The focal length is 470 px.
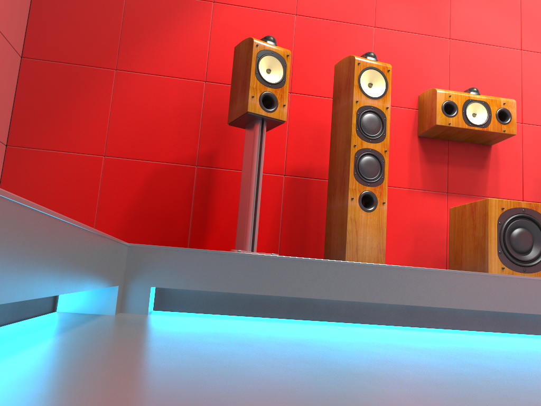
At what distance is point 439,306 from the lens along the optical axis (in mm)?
1885

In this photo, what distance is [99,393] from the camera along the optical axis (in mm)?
609

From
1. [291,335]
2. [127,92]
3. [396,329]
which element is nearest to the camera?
[291,335]

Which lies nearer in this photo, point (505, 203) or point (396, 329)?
point (396, 329)

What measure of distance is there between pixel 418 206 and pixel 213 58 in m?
1.49

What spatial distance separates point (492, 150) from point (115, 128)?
2.26m

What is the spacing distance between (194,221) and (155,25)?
1.16 m

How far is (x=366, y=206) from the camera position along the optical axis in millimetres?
2216

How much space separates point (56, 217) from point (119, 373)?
31 cm

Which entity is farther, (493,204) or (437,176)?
(437,176)

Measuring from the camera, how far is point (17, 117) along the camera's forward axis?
98.8 inches

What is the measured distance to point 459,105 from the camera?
2664 millimetres

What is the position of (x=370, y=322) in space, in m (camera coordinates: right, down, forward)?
(0.44, 0.52, 2.04)

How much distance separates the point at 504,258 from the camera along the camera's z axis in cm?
215

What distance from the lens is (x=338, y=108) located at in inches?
92.5

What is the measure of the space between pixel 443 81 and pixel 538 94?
65cm

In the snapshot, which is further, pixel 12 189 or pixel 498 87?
pixel 498 87

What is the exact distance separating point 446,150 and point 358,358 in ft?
6.95

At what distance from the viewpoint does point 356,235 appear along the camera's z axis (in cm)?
212

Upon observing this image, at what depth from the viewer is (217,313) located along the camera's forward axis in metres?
1.94

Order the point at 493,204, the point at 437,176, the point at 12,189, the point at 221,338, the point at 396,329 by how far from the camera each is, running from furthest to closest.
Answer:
the point at 437,176 > the point at 12,189 > the point at 493,204 > the point at 396,329 > the point at 221,338

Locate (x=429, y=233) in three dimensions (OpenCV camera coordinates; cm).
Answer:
(94, 18, 277)

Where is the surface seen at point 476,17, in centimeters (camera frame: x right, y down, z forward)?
(133, -120, 304)
